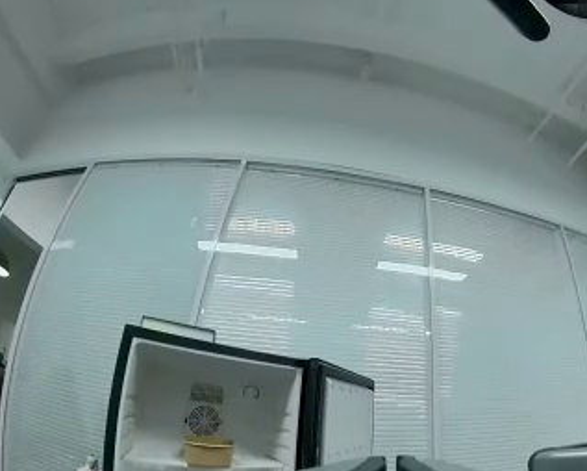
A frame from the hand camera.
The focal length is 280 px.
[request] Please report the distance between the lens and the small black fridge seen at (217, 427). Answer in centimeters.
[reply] 66.3 centimeters
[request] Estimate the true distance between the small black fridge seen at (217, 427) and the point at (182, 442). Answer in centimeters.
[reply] 10.2 centimeters
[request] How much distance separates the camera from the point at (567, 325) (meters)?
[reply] 1.069 meters
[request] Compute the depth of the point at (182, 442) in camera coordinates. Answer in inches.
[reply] 24.4 inches
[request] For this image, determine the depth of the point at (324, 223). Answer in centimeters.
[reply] 150.0 centimeters
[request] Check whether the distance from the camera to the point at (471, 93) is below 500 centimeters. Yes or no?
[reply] Yes
